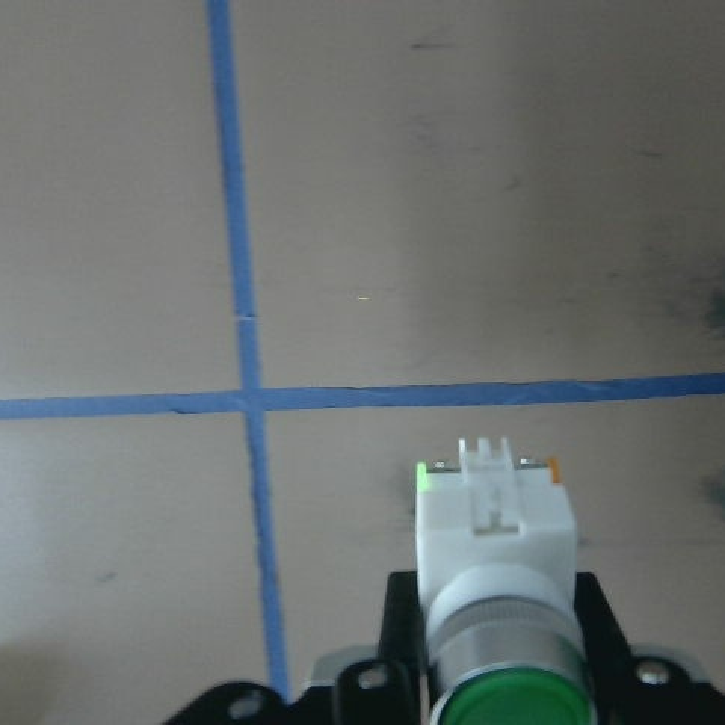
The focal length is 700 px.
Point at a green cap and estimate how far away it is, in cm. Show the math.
Location: (517, 695)
Edges: (453, 696), (585, 696)
Size in the image = 585 - 453 = 132 px
True size ~ 2.2 cm
Depth = focal length * true size / size in the image = 700 * 2.2 / 132 = 11.7 cm
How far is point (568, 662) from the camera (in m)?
0.115
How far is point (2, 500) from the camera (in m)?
0.356
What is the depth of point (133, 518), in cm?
35.2
